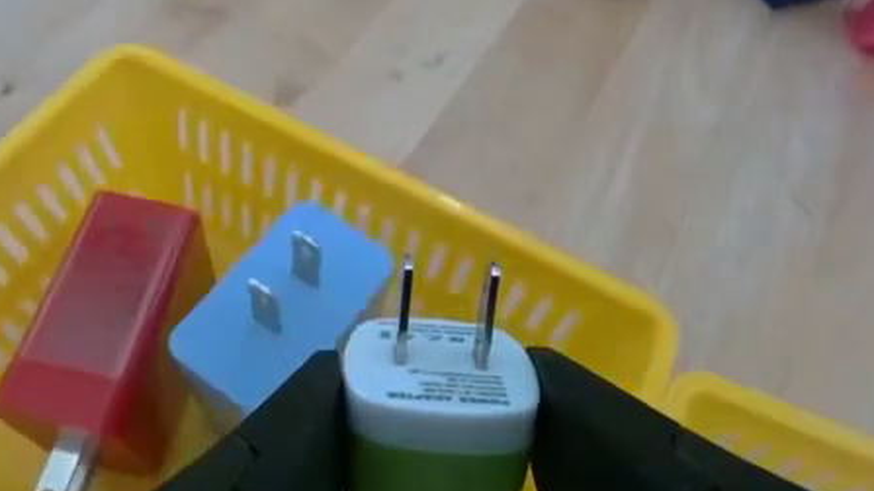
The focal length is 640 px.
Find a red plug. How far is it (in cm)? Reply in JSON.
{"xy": [100, 327], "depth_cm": 13.3}
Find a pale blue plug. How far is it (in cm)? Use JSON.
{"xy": [282, 302], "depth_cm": 12.9}
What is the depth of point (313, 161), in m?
0.155
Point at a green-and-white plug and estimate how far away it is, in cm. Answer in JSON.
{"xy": [438, 429], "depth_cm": 8.8}
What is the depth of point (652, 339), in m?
0.136
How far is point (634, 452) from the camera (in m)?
0.069
